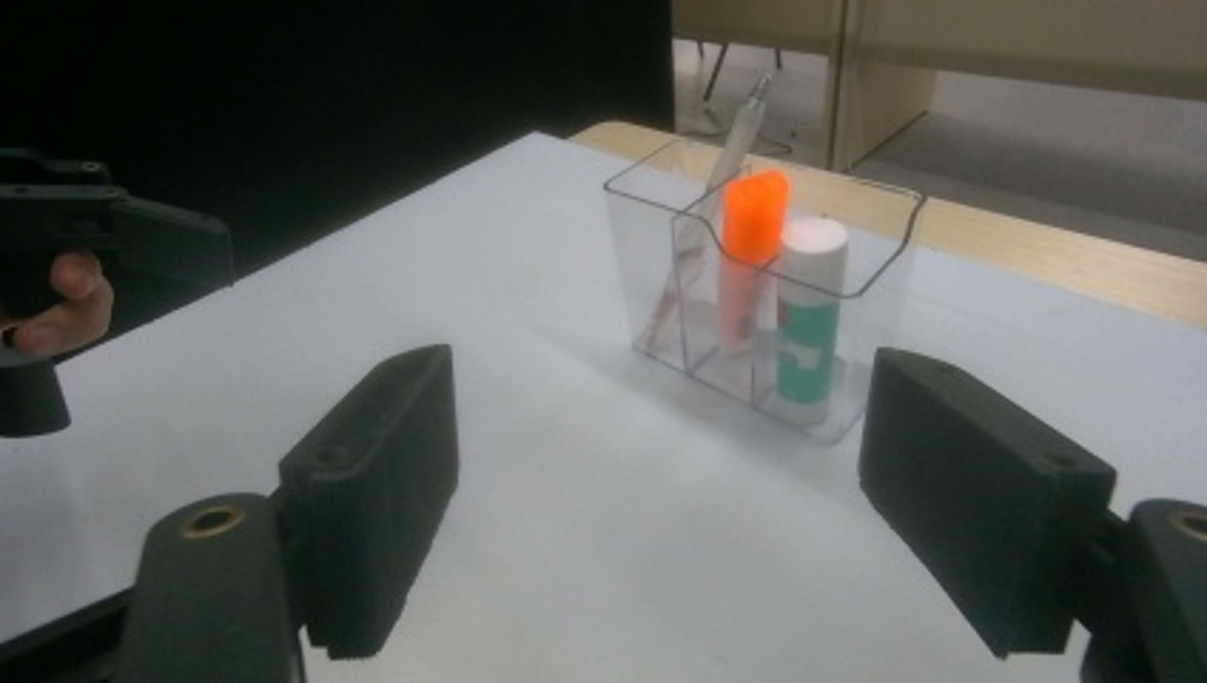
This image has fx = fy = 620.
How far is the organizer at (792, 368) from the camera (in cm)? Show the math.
Real size ≈ 13.0 cm
Edge pixels: (620, 260), (895, 322)
Apparent size = √((895 - 620)² + (322 - 260)²) = 282 px
Distance from the camera = focal length × real size / apparent size = 620 × 13.0 / 282 = 28.6 cm
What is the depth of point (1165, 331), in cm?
30.6
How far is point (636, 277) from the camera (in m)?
0.31
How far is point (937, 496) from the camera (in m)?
0.08
